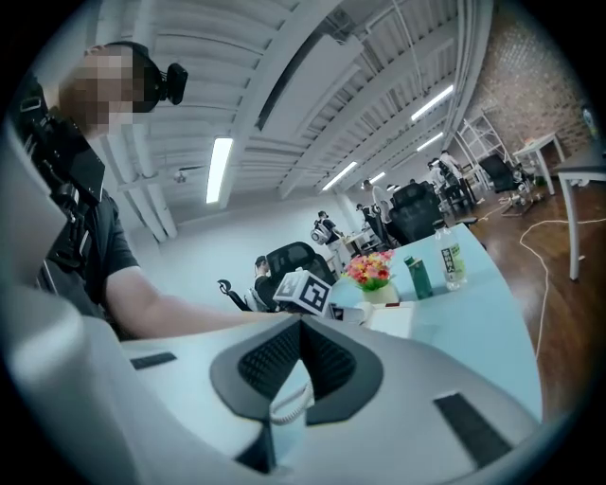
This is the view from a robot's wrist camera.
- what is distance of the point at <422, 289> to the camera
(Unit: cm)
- 32.2cm
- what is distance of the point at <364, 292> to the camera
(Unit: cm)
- 43.8cm
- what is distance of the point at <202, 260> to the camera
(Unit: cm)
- 235.5cm
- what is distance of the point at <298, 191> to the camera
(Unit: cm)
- 415.5cm
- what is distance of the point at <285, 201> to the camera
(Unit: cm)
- 379.0cm
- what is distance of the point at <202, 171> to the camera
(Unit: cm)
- 195.4cm
